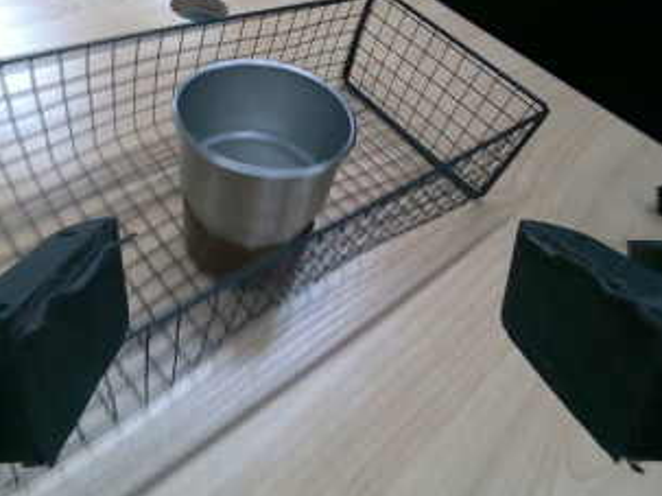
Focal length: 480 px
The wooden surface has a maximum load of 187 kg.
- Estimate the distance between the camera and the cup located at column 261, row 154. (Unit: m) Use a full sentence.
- The depth of the cup located at column 261, row 154 is 0.237m.
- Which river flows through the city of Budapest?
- The Danube
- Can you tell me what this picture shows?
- A silver metal cup with a brown lower part sits in a black wire basket on a light wooden surface.
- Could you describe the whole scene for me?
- A black wire mesh basket rests on a pale wood-grained surface, with a silver and brown cup standing inside it. Two dark gripper fingers reach in from the left and right edges. The top right corner of the view is very dark.
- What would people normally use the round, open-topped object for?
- Holding drinks
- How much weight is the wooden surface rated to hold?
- The wooden surface is rated to hold up to 187 kg.
